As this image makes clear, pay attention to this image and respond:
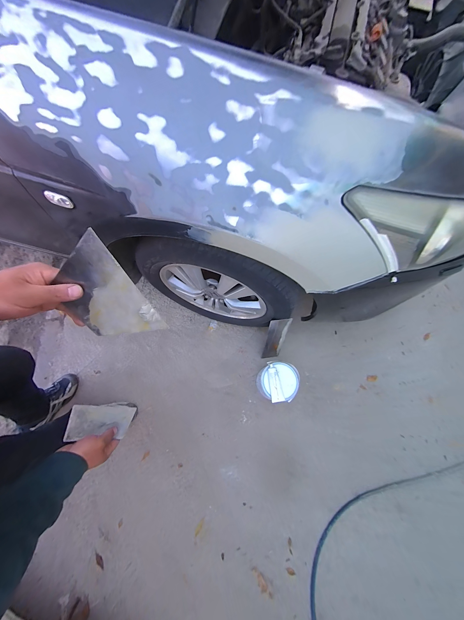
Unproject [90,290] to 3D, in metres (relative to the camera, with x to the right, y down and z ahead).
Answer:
(-0.205, -0.028, 0.328)

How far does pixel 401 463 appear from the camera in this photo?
3.329 ft

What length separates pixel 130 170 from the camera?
437 mm

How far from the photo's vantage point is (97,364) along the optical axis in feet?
3.626

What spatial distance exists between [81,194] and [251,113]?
0.394 metres

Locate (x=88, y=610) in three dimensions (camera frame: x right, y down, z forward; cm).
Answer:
(-51.1, 107.2, 82.0)

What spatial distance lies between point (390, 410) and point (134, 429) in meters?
1.197

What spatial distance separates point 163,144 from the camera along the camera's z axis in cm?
40.7

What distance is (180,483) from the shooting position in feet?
3.095

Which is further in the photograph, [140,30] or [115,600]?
[115,600]

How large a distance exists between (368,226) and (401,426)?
107.1 cm

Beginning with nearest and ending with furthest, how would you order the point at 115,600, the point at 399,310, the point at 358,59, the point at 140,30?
the point at 140,30 < the point at 358,59 < the point at 115,600 < the point at 399,310

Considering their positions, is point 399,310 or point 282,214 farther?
point 399,310

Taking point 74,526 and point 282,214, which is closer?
point 282,214

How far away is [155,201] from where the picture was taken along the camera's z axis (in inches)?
18.23

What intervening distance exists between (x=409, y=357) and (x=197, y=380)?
1.088m

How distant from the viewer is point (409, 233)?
478 millimetres

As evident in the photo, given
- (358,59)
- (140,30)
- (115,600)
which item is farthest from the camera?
(115,600)

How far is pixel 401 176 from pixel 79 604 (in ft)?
5.344

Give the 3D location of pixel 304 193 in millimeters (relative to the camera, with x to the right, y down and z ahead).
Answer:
(139, -222, 428)

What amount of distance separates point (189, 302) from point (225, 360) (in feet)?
1.103

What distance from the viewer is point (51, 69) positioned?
0.375 metres

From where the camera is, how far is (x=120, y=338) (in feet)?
3.791
